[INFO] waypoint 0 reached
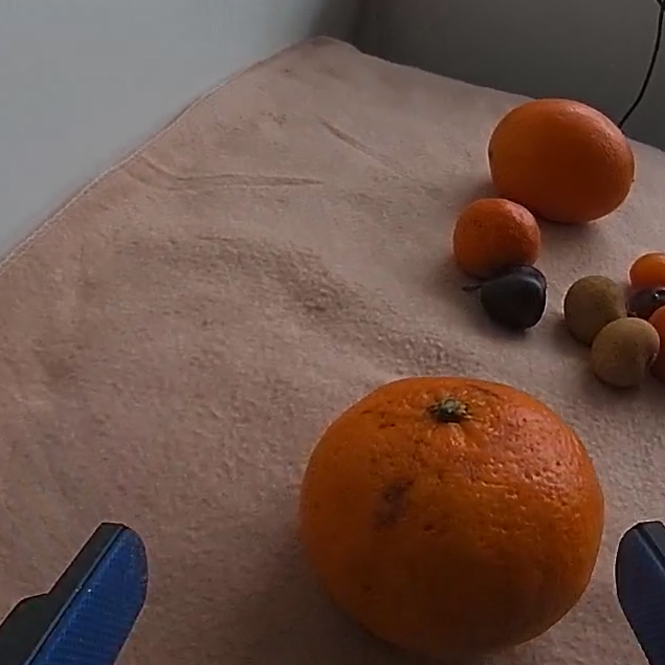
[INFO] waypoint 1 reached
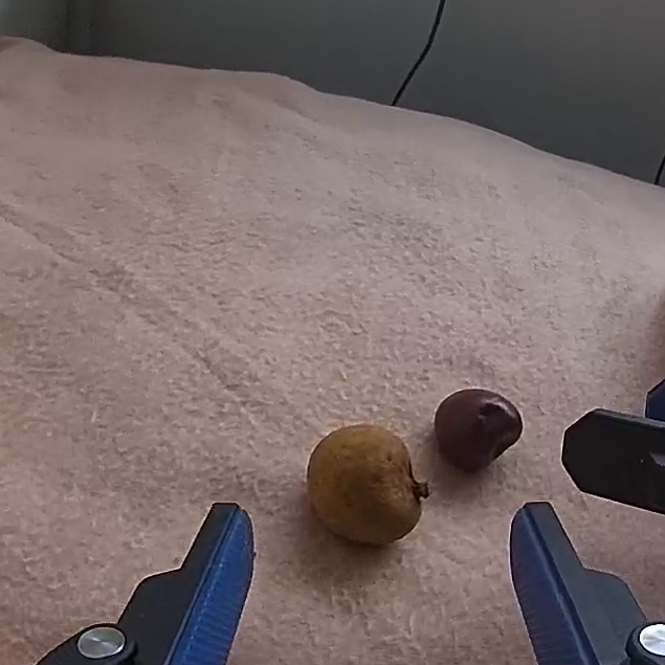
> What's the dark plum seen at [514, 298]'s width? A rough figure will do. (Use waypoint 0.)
Just about 3 centimeters.
